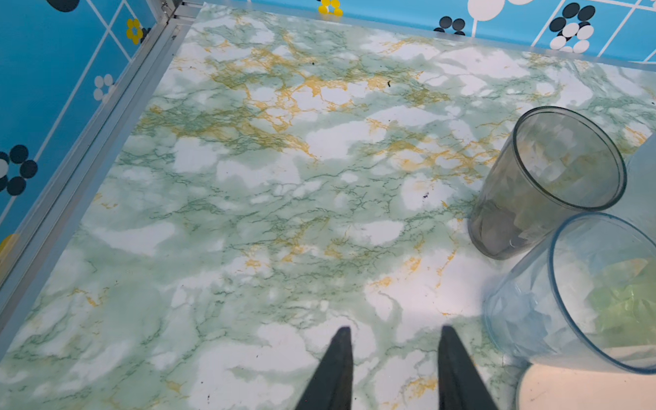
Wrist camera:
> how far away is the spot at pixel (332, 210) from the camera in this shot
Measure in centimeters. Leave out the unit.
34.8
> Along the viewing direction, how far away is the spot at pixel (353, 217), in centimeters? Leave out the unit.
34.4
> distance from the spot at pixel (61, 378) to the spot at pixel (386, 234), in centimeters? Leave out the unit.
26.4
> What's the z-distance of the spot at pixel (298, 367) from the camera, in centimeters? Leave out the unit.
29.6
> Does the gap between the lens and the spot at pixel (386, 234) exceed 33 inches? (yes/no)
No
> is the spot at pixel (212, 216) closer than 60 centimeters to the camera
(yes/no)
Yes
